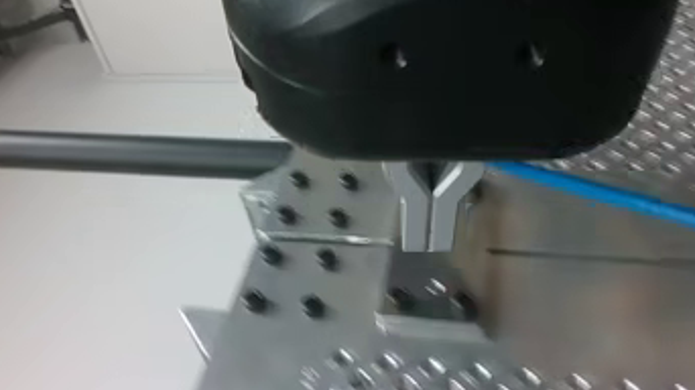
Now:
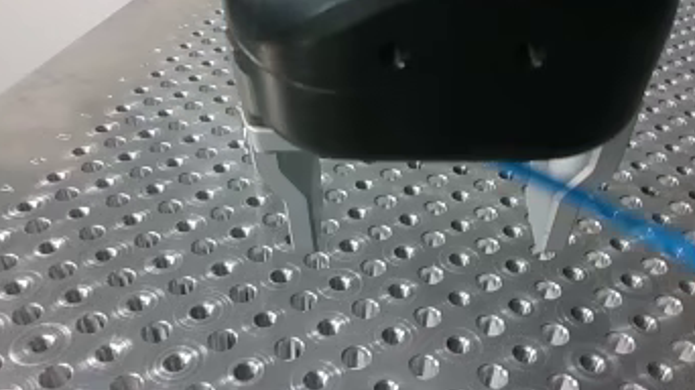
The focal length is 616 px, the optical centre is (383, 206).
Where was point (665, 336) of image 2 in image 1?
out of view
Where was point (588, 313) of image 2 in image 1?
out of view
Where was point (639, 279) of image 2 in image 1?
out of view
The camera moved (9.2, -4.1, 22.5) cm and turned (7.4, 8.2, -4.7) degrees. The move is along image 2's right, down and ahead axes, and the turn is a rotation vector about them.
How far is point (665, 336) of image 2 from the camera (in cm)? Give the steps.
Match in image 1: out of view, so can't triangulate
Depth by eye: about 19.6 cm
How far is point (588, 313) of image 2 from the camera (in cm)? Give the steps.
Match in image 1: out of view, so can't triangulate
Depth by eye: about 20.3 cm
